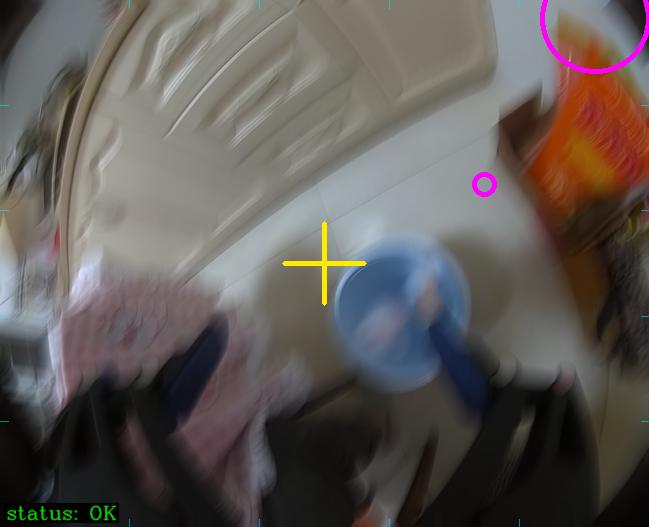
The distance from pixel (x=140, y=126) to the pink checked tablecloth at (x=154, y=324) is 17.5 in.
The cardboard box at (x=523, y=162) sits 16.8 in from the camera.
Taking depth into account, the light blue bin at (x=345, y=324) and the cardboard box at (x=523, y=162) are 21.9 in apart.
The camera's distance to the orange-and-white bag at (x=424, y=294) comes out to 22.1 in.
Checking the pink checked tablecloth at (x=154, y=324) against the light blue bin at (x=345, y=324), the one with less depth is the pink checked tablecloth.
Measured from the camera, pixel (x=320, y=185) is 34.1 in away.
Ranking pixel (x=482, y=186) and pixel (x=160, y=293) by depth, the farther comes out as pixel (x=482, y=186).
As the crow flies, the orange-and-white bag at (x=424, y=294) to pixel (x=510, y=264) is 10.0 in.
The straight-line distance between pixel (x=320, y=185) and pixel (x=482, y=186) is 21.1 in.
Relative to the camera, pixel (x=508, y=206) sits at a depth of 21.1 in.
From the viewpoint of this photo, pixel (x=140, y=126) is 16.0 in away.
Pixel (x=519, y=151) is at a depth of 18.3 in.
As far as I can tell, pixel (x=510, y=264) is 20.6 in from the camera.
